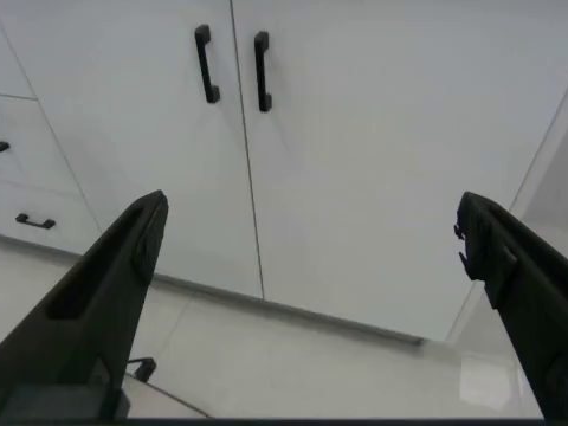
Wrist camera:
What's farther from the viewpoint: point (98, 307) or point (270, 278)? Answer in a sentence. It's point (270, 278).
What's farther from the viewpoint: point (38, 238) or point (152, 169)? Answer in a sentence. It's point (38, 238).
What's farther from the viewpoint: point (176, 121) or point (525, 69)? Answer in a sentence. It's point (176, 121).
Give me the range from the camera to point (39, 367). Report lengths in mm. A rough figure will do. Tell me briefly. Approximately 62 millimeters.
